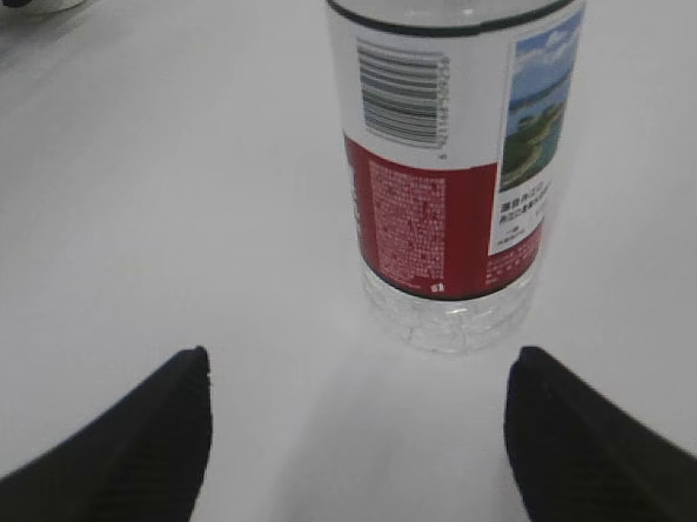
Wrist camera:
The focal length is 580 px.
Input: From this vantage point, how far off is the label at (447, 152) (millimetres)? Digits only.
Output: 145
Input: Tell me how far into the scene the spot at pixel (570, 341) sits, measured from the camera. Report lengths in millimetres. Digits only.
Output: 214
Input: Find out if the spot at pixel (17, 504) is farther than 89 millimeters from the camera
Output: no
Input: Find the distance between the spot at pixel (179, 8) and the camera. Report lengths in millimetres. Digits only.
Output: 444
